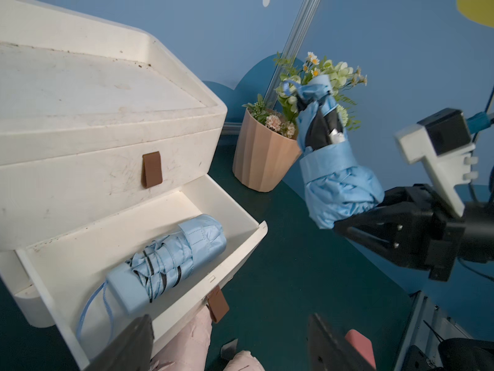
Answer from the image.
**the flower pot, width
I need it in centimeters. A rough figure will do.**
The flower pot is roughly 16 cm across.

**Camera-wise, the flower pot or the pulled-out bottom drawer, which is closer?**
In the depth comparison of the flower pot and the pulled-out bottom drawer, the closer one is the pulled-out bottom drawer.

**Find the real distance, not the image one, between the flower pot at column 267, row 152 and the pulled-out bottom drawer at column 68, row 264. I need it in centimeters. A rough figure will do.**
As the crow flies, the flower pot at column 267, row 152 to the pulled-out bottom drawer at column 68, row 264 is 44 cm.

